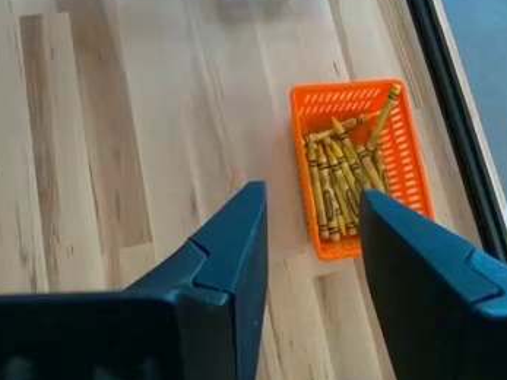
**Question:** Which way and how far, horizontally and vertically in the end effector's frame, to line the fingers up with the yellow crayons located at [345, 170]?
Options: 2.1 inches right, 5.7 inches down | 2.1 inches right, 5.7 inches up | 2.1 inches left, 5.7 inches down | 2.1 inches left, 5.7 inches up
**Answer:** 2.1 inches right, 5.7 inches down

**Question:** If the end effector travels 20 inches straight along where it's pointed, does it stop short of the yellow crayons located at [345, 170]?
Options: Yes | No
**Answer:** No

